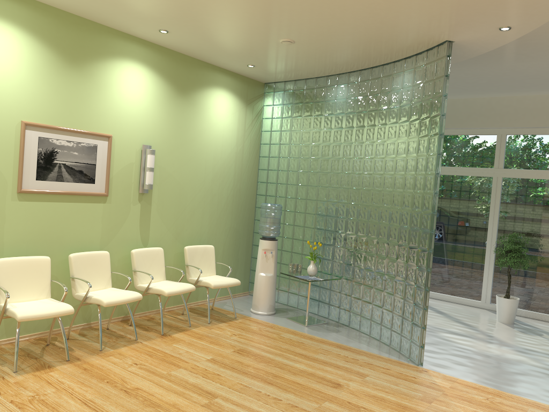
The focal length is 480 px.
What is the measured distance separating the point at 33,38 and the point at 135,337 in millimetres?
3166

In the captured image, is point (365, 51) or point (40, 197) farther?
point (365, 51)

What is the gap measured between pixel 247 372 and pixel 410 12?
140 inches

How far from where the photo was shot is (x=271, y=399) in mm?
3881

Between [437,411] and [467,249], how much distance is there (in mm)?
4756

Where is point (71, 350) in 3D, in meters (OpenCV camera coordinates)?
(-1.97, 1.40, 4.62)

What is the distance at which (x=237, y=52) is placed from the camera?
586cm

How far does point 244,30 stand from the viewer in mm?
5010

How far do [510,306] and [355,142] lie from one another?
3.42 meters

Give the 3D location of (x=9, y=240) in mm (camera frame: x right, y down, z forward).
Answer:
(-2558, 329, 4596)

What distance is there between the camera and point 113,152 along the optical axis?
5.42 meters

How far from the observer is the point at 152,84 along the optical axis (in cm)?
577

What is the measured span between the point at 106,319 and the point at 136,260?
2.52 feet

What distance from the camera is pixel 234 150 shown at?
7.04m

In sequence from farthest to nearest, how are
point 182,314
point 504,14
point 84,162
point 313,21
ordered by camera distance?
point 182,314 → point 84,162 → point 313,21 → point 504,14

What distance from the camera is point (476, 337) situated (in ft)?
20.3

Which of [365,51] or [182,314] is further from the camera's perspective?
[182,314]

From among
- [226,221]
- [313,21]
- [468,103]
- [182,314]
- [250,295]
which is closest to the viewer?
[313,21]

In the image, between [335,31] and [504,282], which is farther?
[504,282]

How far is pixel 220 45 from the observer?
563 cm

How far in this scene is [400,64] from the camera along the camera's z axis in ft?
18.4

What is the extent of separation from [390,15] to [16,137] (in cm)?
368

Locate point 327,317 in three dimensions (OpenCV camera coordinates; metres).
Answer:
(0.72, 1.53, 6.51)
